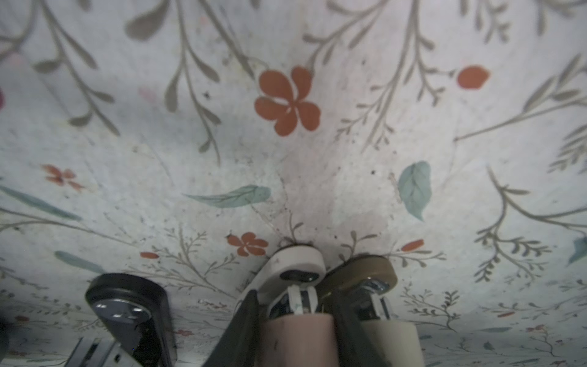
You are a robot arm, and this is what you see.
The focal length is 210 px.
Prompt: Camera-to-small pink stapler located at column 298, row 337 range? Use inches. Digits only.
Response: 2.8

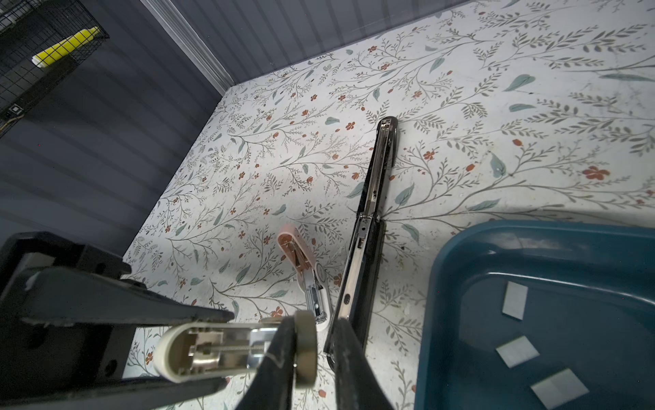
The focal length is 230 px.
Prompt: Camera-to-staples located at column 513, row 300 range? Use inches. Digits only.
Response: 7.2

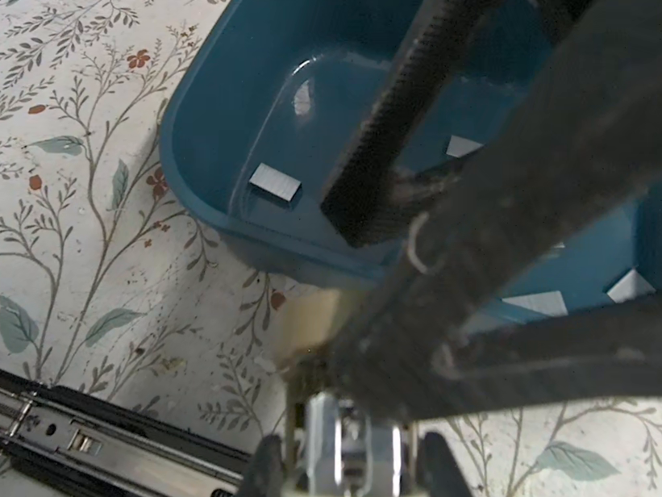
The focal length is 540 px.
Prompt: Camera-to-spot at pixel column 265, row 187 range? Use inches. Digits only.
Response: 10.9

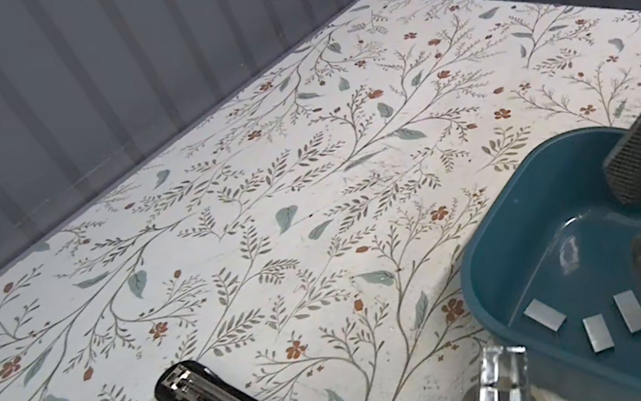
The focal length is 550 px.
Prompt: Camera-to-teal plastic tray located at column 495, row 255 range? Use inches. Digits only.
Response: 12.4

